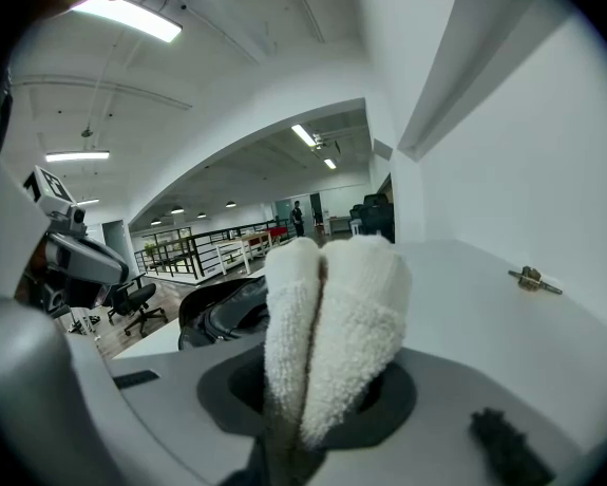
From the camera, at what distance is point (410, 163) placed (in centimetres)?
117.3

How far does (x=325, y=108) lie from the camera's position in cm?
146.4

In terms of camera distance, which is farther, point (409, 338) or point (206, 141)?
point (206, 141)

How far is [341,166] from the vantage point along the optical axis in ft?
16.656

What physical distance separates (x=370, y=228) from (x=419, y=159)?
126.9cm

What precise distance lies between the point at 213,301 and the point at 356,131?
4.185m

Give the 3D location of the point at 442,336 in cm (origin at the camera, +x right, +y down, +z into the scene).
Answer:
(21.5, 14.3, 17.1)

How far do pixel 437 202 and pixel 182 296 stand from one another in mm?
3722

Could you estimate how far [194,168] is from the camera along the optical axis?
93.68 inches

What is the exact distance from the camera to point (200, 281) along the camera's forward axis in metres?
2.952

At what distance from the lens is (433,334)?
0.598ft

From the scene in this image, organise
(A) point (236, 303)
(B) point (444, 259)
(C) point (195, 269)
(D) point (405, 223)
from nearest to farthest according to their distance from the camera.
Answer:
(A) point (236, 303), (B) point (444, 259), (D) point (405, 223), (C) point (195, 269)

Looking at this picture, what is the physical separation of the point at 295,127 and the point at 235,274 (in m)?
3.394

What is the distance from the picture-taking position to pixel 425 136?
0.842 m

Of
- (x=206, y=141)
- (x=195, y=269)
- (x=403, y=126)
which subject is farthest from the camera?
(x=195, y=269)

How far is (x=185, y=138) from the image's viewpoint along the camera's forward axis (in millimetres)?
2330

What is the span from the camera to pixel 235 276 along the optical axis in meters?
3.143

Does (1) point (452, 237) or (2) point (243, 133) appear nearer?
(1) point (452, 237)

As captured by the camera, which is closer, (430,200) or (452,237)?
(452,237)

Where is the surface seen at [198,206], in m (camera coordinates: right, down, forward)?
(-3.595, -1.277, 4.917)

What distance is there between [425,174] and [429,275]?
1.073 meters

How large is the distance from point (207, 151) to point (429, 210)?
299.7 cm

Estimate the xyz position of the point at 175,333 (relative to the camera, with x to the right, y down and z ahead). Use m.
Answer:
(-0.308, 0.210, 0.290)
